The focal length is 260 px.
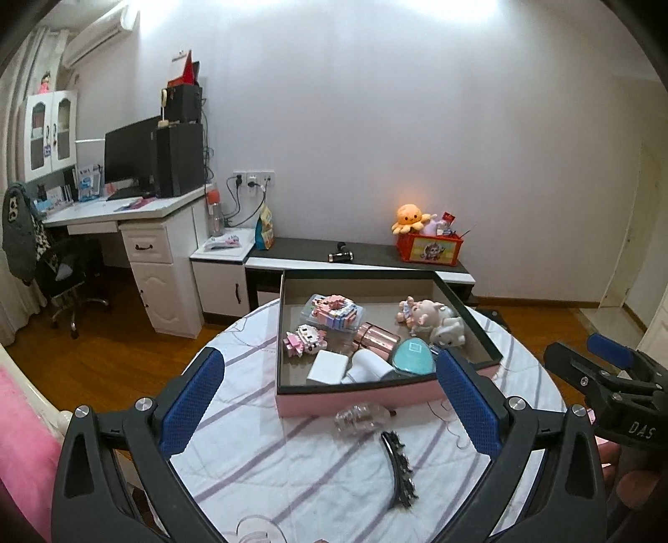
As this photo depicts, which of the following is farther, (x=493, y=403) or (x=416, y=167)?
(x=416, y=167)

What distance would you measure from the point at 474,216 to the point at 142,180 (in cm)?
205.1

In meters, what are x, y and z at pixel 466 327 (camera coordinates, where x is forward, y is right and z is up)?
(0.344, 0.211, -0.080)

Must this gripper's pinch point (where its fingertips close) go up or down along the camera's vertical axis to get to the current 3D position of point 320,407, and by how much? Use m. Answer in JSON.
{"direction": "down", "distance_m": 0.103}

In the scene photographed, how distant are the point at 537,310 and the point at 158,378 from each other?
8.891 feet

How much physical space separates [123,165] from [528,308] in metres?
3.160

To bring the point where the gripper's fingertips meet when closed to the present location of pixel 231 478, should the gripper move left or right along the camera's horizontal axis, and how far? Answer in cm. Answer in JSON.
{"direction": "left", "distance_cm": 9.1}

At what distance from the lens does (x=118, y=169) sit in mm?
1111

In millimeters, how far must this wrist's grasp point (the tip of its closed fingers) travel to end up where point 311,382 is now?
169

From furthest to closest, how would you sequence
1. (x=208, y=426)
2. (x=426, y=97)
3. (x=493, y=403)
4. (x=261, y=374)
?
(x=426, y=97), (x=261, y=374), (x=208, y=426), (x=493, y=403)

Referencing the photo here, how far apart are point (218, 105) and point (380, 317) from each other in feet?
4.677

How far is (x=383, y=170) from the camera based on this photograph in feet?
4.261

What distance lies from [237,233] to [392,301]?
3.794 ft

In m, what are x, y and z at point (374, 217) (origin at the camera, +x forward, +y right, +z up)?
(1.430, 0.267, 0.325)

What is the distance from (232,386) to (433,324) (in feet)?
0.925

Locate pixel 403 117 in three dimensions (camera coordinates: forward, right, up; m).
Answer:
(1.148, 0.406, 0.834)

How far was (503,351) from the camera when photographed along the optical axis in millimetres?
338

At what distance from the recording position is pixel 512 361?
0.317 meters

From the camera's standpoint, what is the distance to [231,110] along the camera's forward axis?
3.733ft

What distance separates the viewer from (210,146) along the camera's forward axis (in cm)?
124.0

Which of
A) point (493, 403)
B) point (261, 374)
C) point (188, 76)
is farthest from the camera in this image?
point (188, 76)

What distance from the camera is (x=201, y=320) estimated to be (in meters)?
1.323

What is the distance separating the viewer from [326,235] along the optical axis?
4.892 feet

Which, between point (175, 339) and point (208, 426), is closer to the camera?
point (208, 426)

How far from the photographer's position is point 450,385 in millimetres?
89

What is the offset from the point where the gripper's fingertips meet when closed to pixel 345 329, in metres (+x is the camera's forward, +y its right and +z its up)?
(0.204, 0.024, -0.038)

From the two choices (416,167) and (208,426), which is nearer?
(208,426)
